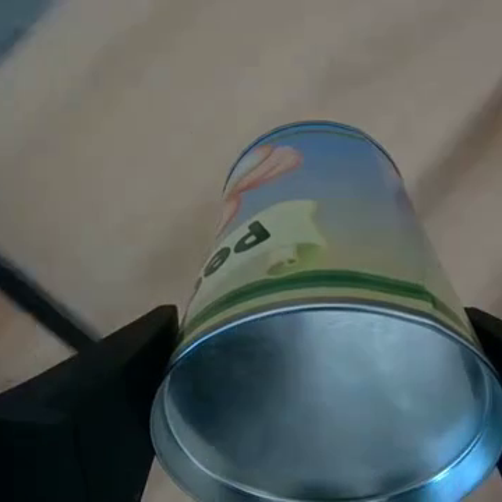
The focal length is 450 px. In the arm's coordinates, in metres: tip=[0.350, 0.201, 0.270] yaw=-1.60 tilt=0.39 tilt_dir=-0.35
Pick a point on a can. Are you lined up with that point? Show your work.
Can: at (324, 350)
Where the gripper would land: (326, 334)
Error right in the image ≈ -0.004 m
Error up in the image ≈ 0.000 m
Image right, in the arm's axes = (cos(yaw), sin(yaw)) = (cos(-1.60), sin(-1.60)) = (-0.029, -1.000)
Image up, in the arm's axes = (-sin(yaw), cos(yaw)) = (1.000, -0.029)
Move = error right * image right + error up * image up = -0.004 * (-0.029, -1.000) + 0.000 * (1.000, -0.029) = (0.000, 0.004) m
Target = tip + move = (0.350, 0.201) + (0.000, 0.004) = (0.350, 0.205) m
Distance to move = sqrt(0.000^2 + 0.004^2) = 0.004 m
Lined up (within 0.02 m)? 0.004 < 0.02, so yes
